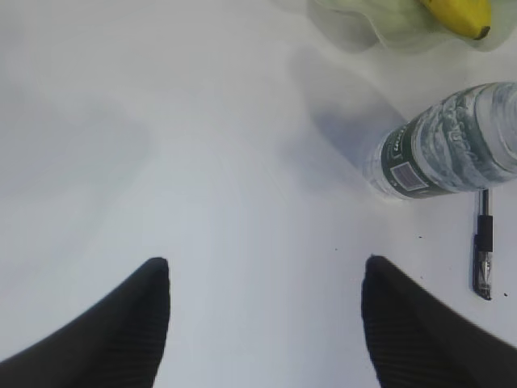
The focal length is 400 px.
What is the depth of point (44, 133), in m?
0.315
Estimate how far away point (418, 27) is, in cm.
35.5
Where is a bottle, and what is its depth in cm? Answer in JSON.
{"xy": [458, 147], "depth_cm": 21.9}
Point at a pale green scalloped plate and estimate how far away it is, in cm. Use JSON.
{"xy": [405, 26], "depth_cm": 35.5}
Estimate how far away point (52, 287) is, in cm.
30.1
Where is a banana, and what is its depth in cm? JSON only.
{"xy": [467, 18], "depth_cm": 31.1}
